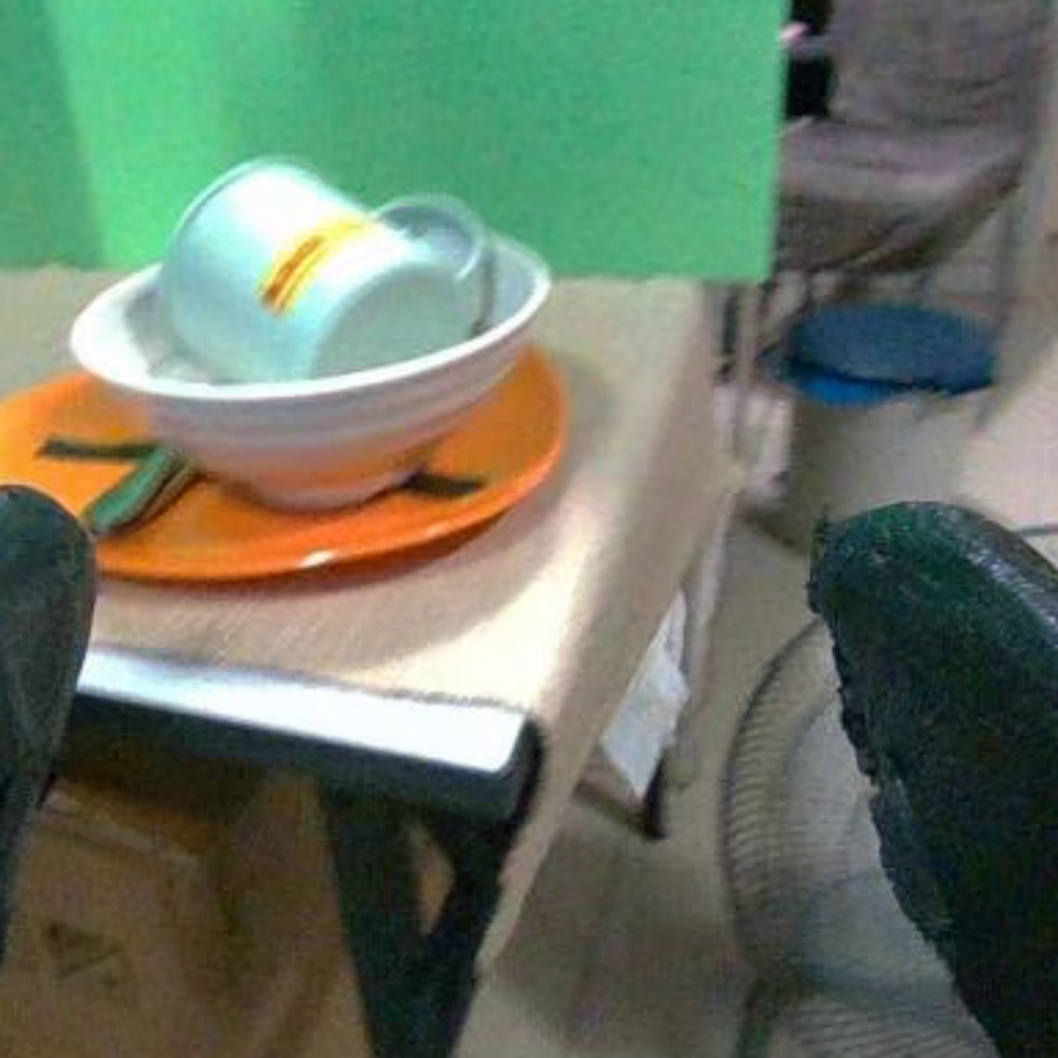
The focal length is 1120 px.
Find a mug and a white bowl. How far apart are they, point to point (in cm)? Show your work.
Mug: pixel (287, 279), depth: about 35.0 cm
White bowl: pixel (332, 442), depth: about 33.9 cm
Offset in the image plane: about 5.3 cm
Depth offset = 35.0 - 33.9 = 1.1 cm
Distance = sqrt(offset in the image plane^2 + depth offset^2) = sqrt(5.3^2 + 1.1^2) = 5.4 cm
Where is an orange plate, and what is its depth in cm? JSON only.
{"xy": [213, 533], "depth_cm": 37.2}
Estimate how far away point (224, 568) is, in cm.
33.7
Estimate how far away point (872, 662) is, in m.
0.089
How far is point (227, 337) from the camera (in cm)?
36.1
